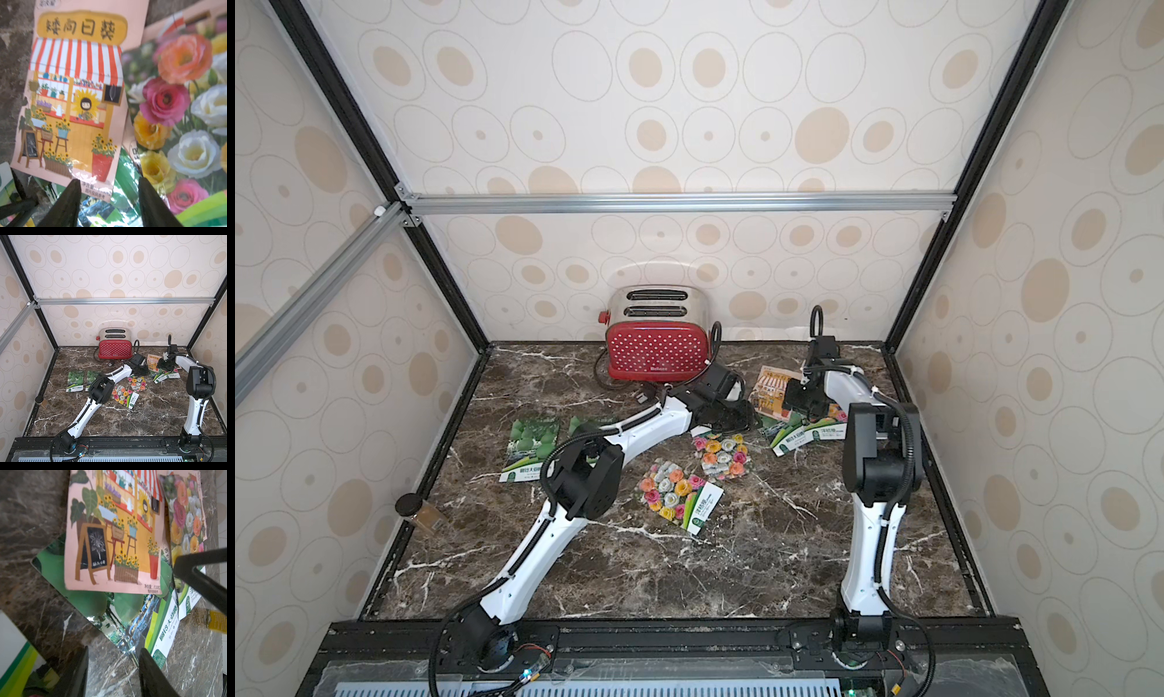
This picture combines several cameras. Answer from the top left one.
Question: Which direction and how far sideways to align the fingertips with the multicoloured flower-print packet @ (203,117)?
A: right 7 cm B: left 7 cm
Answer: A: right 7 cm

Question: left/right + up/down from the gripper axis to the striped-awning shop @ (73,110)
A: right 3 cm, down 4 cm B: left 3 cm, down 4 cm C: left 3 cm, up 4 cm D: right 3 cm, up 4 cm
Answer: C: left 3 cm, up 4 cm

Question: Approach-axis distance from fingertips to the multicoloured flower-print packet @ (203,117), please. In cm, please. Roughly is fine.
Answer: 2 cm

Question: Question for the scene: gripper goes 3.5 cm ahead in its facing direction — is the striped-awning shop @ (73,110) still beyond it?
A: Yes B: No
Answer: A: Yes

